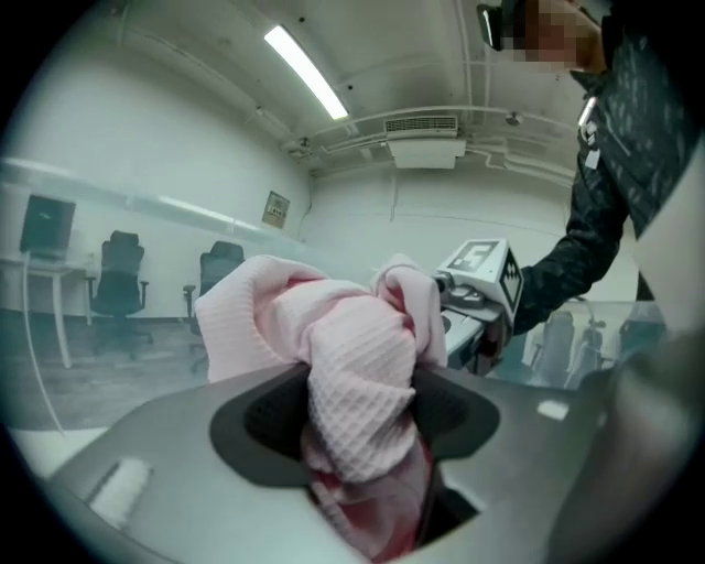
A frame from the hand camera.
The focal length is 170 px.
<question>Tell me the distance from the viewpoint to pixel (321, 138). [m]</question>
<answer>roughly 2.20 m</answer>
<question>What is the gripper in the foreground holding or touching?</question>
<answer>a pink textured cloth</answer>
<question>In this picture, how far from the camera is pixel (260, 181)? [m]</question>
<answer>roughly 2.16 m</answer>
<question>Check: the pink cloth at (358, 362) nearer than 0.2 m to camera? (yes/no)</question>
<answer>yes</answer>
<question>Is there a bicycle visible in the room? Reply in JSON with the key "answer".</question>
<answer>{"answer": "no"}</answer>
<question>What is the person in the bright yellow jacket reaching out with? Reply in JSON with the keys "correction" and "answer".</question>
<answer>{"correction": "the jacket is dark, not bright yellow", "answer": "an arm"}</answer>
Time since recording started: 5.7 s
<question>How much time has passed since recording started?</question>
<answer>5.7 s</answer>
